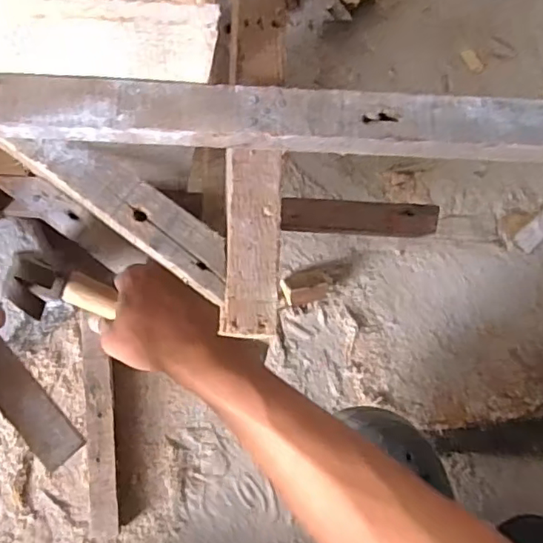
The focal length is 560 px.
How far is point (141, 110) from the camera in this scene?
313mm

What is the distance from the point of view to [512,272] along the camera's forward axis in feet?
2.213

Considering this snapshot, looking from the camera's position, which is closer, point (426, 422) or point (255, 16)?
point (255, 16)

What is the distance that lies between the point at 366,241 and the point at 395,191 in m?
0.065

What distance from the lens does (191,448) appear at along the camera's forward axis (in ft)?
1.872

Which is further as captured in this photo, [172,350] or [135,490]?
[135,490]

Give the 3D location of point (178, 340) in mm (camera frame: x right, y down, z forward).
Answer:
(-65, 46, 369)

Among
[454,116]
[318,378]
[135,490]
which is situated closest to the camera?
[454,116]

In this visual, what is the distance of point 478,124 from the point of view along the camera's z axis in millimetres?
353

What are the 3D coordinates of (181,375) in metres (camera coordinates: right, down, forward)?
(-0.061, 0.068, 0.359)

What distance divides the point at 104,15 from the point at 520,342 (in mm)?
559

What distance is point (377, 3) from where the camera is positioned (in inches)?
27.18

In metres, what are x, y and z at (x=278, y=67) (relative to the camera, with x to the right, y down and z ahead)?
(0.000, -0.127, 0.359)

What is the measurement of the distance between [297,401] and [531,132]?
0.205 m

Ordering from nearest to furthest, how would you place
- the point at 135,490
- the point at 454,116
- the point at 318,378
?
the point at 454,116 → the point at 135,490 → the point at 318,378

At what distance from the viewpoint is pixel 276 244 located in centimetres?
33.8

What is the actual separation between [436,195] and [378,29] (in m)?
0.204

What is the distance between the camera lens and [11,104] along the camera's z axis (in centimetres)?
29.5

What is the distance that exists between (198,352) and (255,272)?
0.236 ft

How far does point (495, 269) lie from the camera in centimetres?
66.7

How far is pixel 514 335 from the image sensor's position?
661mm

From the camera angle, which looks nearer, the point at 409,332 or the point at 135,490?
the point at 135,490

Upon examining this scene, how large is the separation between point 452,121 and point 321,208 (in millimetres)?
210
